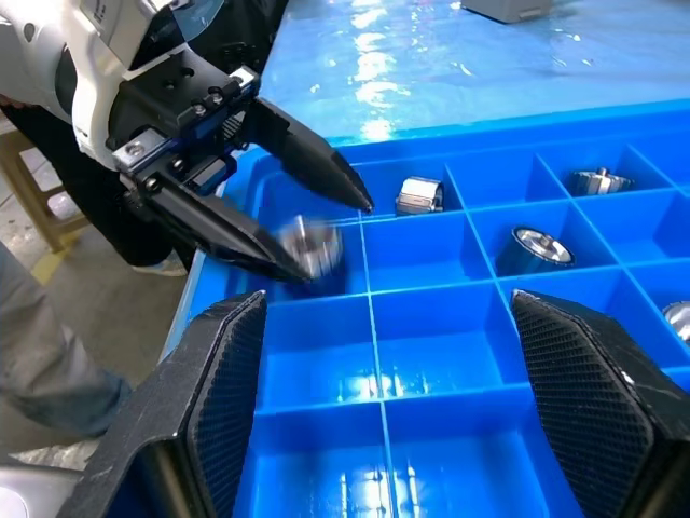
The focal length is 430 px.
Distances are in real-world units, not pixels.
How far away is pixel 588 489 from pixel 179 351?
7.4cm

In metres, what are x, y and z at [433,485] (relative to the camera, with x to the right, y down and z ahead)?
(0.034, 0.081, 0.151)

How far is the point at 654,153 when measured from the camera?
0.243 meters

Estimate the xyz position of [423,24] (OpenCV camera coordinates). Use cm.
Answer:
(12.1, -33.2, 59.7)

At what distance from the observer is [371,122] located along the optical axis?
389 mm

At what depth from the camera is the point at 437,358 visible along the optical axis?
0.191 metres

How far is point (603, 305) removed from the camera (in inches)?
7.41

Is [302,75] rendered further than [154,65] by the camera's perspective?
Yes

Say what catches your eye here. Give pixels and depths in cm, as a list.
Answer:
- roller [314, 246]: 18.9 cm

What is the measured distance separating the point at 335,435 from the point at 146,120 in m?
0.145

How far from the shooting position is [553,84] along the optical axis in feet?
1.335

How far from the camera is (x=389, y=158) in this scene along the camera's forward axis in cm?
24.4

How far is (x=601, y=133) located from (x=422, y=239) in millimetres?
123

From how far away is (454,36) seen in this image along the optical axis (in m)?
0.548

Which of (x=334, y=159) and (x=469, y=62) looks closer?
(x=334, y=159)

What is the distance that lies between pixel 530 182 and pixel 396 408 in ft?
0.557

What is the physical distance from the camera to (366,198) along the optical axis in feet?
0.680

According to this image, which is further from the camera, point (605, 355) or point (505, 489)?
point (505, 489)
